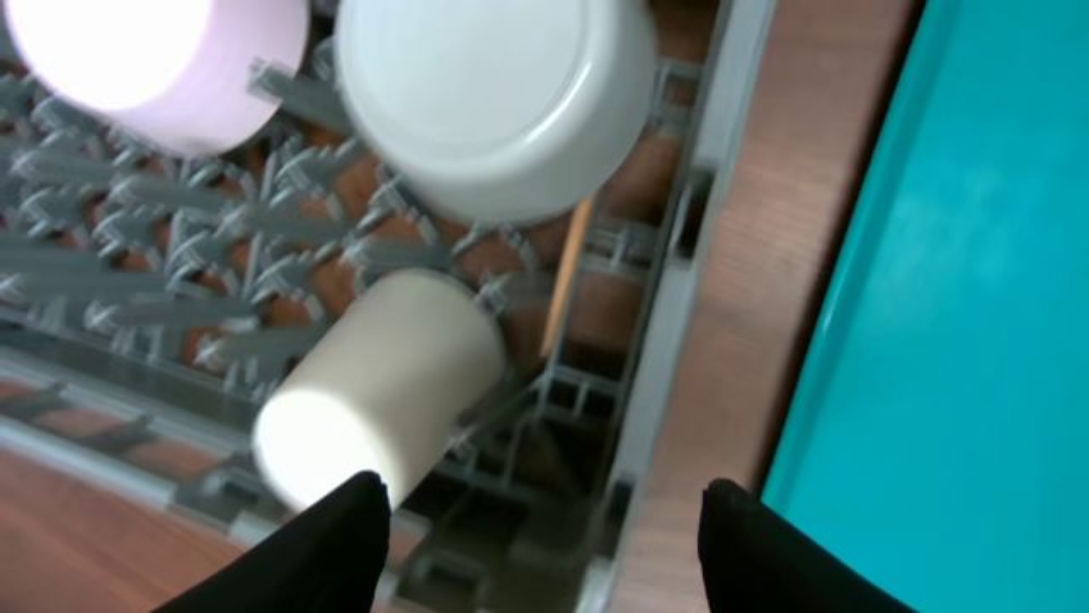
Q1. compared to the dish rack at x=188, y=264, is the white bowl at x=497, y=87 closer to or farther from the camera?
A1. closer

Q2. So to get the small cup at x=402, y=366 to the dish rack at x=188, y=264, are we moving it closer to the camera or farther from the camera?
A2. farther

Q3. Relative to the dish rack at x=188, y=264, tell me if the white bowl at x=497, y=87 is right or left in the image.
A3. right

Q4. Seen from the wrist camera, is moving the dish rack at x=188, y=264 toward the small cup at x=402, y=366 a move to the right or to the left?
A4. right

